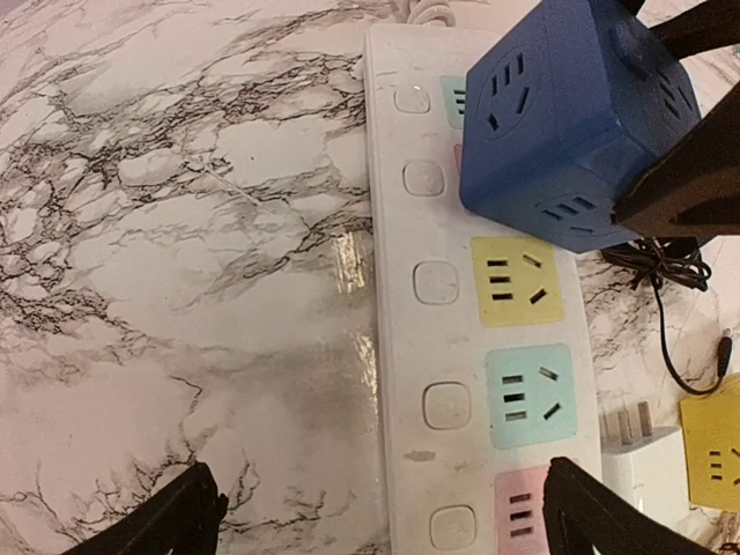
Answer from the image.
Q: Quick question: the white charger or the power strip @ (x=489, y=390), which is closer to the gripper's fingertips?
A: power strip
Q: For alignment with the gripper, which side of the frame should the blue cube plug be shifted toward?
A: left
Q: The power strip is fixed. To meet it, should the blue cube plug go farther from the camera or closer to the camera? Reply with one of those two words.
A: farther
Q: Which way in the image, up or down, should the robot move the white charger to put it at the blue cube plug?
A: up
